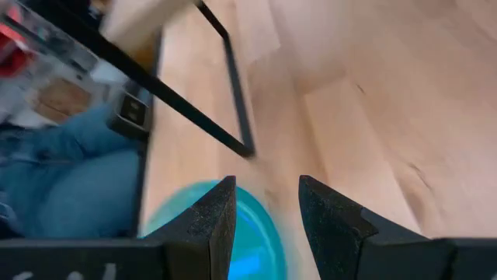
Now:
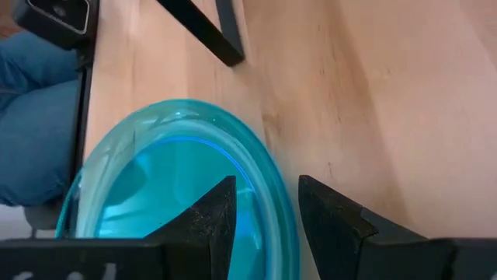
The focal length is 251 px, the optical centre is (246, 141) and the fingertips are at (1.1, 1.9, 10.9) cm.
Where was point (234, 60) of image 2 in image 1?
[247, 154]
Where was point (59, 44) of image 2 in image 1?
[128, 136]
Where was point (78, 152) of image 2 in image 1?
[138, 215]
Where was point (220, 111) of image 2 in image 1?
[240, 188]
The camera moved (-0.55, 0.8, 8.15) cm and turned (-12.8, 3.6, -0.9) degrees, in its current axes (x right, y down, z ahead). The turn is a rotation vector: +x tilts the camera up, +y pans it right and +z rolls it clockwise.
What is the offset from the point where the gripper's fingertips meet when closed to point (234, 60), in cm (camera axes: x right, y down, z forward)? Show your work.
In image 1: (247, 154)
Lens distortion: small
With the camera's turn undone = (247, 154) rotated by (12.8, -3.6, 0.9) degrees = (231, 97)
Parallax in y = 97 - 60 = 37 px
Pixels from centre = 97 - 141 = -44 px
Depth = (focal length * move down - pixels from centre * move ahead) / parallax = (251 * 0.8 - (-44) * 8.15) / 37 = (200.8 - (-358.6)) / 37 = 559.4 / 37 = 15.1 cm
Right of the camera = (x - centre x) * depth / focal length = (234 - 246) * 15.1 / 251 = -0.7 cm
Down from the camera = (y - centre y) * depth / focal length = (60 - 141) * 15.1 / 251 = -4.9 cm
Offset = (right, down, depth) - fingertips = (-0.7, -4.9, 15.1) - (1.1, 1.9, 10.9) = (-1.8, -6.8, 4.2) cm
Between the fingers? no
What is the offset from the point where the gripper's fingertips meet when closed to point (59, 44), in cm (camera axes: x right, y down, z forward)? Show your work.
In image 1: (128, 136)
Lens distortion: small
With the camera's turn undone = (128, 136) rotated by (12.8, -3.6, 0.9) degrees = (104, 75)
Parallax in x = 104 - 59 = 45 px
Pixels from centre = 104 - 246 = -142 px
Depth = (focal length * move right - pixels from centre * move ahead) / parallax = (251 * (-0.55) - (-142) * 8.15) / 45 = (-138.05 - (-1157.3)) / 45 = 1019.25 / 45 = 22.6 cm
Right of the camera ~ -17.1 cm
Down from the camera ~ -8.9 cm
Offset = (right, down, depth) - fingertips = (-17.1, -8.9, 22.6) - (1.1, 1.9, 10.9) = (-18.2, -10.8, 11.7) cm
Between the fingers? no
